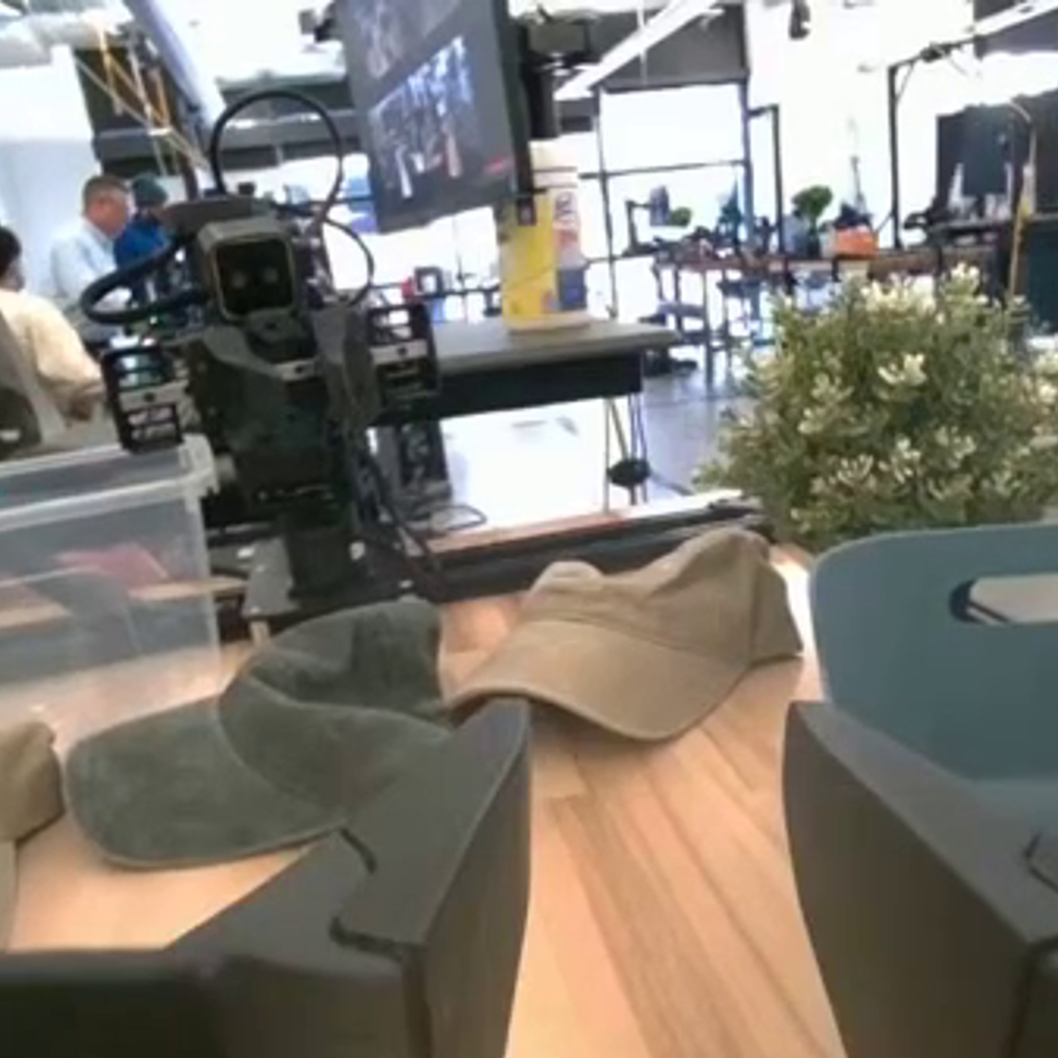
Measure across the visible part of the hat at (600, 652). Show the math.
Real span ≈ 19.5 cm
Opposite edges: (467, 679), (791, 615)
Apparent span = √((791 − 467)² + (679 − 615)²) = 330 px
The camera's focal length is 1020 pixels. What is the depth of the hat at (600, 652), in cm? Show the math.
Distance = focal length × real span ÷ apparent span = 1020 × 19.5 ÷ 330 = 60.3 cm
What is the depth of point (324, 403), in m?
0.586
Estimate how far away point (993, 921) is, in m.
0.064
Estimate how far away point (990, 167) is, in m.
4.549
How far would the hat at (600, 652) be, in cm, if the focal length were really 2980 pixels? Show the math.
Distance = focal length × real span ÷ apparent span = 2980 × 19.5 ÷ 330 = 176.1 cm
